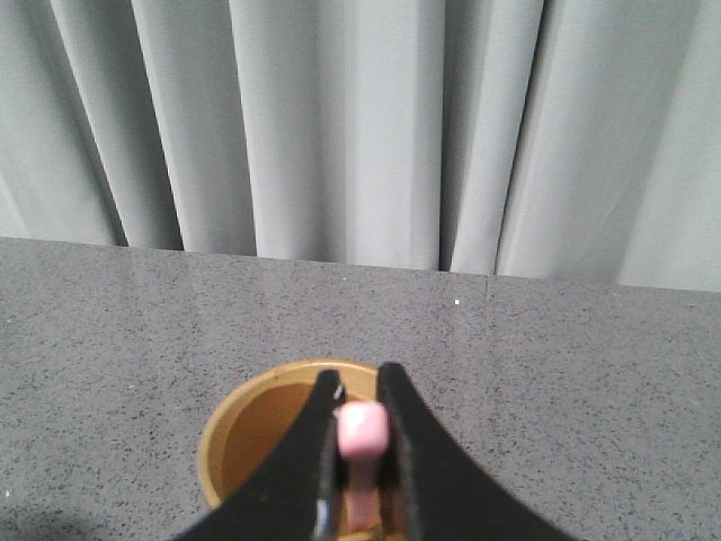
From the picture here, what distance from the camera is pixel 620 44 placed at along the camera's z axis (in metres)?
0.425

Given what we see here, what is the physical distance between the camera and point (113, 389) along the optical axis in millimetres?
406

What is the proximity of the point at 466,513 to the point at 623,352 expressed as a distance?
40.9 cm

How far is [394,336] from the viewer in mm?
449

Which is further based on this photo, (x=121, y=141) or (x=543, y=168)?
(x=121, y=141)

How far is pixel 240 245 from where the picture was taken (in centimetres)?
61.2

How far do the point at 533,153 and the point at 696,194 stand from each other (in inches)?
6.01

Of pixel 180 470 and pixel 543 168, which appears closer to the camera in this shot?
pixel 180 470

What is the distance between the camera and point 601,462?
0.337 meters

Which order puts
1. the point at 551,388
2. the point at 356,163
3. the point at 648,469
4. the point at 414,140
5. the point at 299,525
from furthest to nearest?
the point at 356,163 > the point at 414,140 > the point at 551,388 > the point at 648,469 > the point at 299,525

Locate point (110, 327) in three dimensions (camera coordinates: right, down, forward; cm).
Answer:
(-20.8, 5.9, 47.1)

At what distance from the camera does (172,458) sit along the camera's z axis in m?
0.349

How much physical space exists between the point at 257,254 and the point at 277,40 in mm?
219

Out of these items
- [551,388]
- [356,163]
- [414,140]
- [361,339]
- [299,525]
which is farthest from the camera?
[356,163]

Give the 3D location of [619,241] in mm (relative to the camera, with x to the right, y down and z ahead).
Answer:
(247, -15, 527)

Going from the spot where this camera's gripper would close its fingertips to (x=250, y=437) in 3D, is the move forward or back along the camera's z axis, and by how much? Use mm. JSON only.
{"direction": "forward", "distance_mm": 100}

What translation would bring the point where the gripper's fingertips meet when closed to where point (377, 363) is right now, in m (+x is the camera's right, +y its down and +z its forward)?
(0.013, 0.049, 0.304)

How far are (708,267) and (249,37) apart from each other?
1.471 ft

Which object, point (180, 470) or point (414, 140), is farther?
point (414, 140)

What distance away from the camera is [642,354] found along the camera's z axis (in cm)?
42.2

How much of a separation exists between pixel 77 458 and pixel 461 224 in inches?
13.91

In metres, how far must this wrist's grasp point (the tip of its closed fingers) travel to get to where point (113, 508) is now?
0.271

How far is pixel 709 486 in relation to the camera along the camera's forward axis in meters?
0.320

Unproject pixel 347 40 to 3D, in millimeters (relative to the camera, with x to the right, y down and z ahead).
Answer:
(-8, -182, 468)

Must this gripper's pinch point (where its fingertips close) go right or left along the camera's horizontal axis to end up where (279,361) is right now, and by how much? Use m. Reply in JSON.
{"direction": "left", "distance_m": 0.062}

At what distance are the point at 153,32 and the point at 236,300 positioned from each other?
0.795ft

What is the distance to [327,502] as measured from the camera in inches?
2.69
